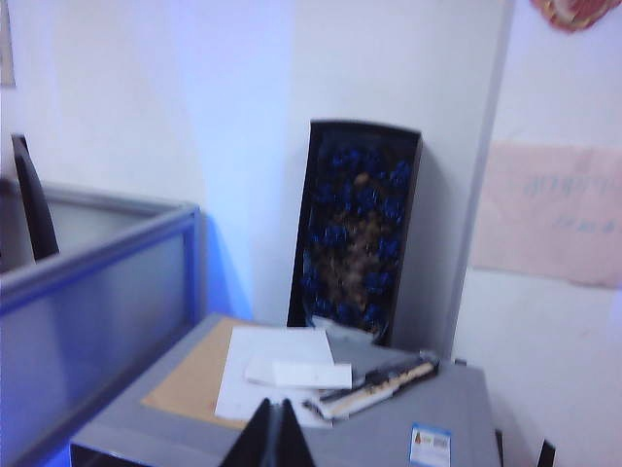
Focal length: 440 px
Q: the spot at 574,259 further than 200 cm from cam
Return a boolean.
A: False
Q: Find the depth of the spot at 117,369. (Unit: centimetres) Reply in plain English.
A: Its depth is about 84.9 cm.
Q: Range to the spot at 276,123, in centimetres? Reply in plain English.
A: I'd say 98.1 cm.
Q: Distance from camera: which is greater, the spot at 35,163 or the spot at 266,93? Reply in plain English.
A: My answer is the spot at 35,163.
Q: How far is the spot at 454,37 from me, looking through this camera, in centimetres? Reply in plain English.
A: That's 84.2 cm.
